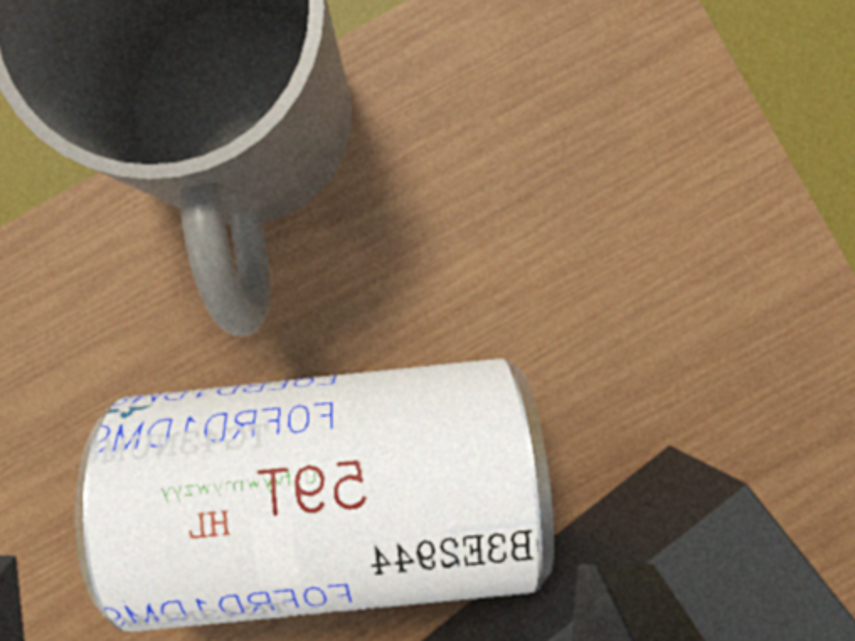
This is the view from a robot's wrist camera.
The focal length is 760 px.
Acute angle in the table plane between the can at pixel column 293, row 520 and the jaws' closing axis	7 deg
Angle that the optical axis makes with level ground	88 deg
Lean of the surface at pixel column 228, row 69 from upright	90 deg
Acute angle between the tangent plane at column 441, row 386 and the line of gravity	29 deg
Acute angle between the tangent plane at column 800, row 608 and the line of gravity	90 deg
